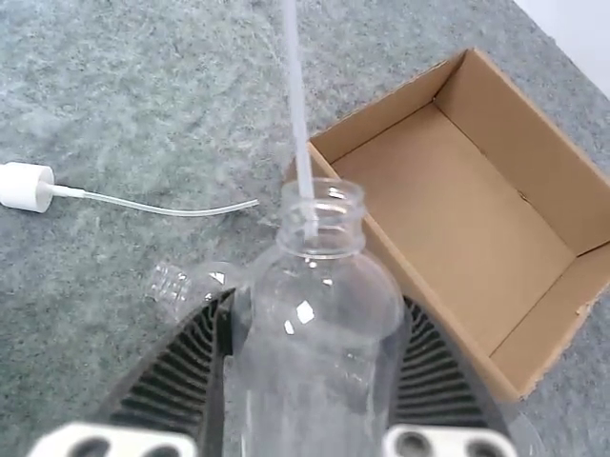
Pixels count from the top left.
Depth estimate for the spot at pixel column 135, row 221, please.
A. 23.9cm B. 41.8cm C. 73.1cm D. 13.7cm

A.

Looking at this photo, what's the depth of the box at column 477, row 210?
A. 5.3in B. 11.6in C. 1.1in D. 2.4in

B.

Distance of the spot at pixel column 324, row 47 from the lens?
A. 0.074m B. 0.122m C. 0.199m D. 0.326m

D.

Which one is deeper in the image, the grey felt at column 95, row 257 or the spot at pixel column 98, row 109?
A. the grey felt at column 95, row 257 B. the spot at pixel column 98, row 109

B.

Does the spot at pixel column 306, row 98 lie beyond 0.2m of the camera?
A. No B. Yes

B.

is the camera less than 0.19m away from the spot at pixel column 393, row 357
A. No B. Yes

B.

